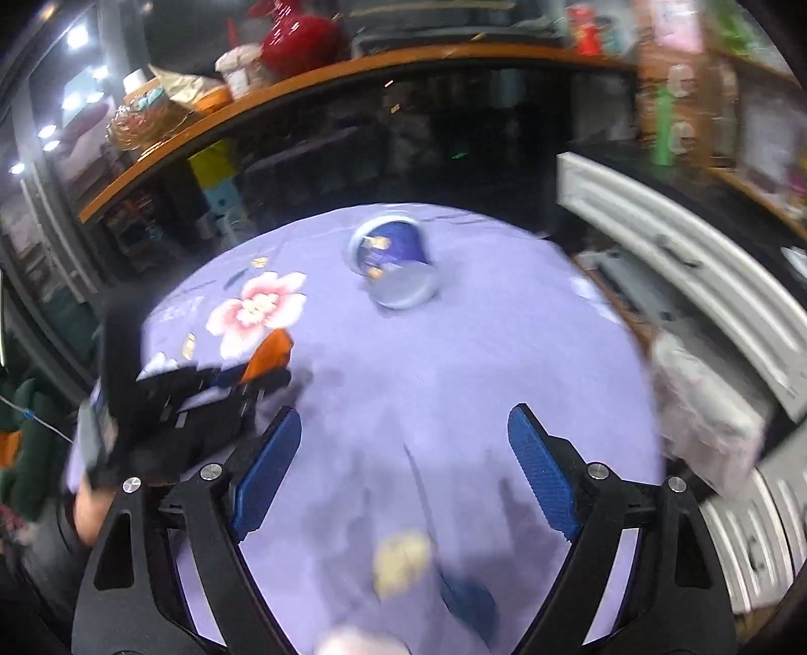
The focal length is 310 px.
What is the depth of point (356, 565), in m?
0.150
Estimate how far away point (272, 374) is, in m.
0.221
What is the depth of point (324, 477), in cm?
20.0
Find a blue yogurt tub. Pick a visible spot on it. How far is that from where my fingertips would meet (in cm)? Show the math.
Where the fingertips would meet: pixel (406, 411), depth ≈ 12.9 cm
Blue yogurt tub: pixel (385, 251), depth ≈ 27.6 cm
Ahead = object depth − fingertip depth = 27.6 − 12.9 = 14.7 cm
Right of the fingertips ≈ -1.8 cm
Down from the fingertips ≈ -10.4 cm
Straight-line distance = √(ahead² + right² + down²) = √(14.7² + (-1.8)² + (-10.4)²) = 18.1 cm
